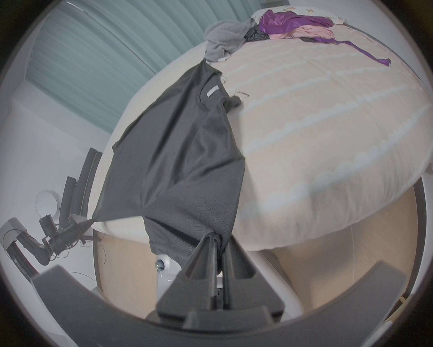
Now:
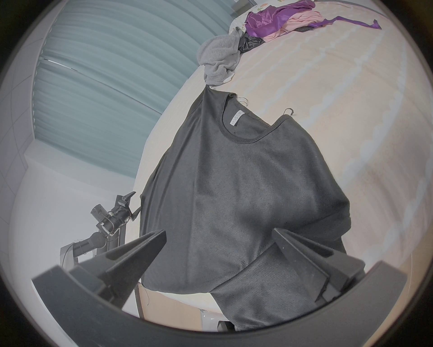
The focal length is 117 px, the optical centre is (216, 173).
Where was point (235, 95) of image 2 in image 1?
[220, 73]
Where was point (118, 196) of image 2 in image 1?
[90, 149]
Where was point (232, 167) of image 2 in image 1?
[195, 124]
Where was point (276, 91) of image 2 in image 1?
[249, 78]
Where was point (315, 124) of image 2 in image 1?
[261, 104]
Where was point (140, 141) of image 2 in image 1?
[127, 97]
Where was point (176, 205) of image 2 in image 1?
[146, 151]
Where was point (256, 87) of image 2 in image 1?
[238, 71]
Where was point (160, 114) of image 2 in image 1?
[154, 74]
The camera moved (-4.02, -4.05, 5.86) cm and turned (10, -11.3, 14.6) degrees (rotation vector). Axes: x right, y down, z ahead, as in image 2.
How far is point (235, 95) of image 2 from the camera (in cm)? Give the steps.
In image 1: (220, 73)
Lens distortion: too large to triangulate
Depth ~ 23.5 cm
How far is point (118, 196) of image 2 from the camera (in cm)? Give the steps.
In image 1: (90, 149)
Lens distortion: too large to triangulate
Depth ~ 181.8 cm
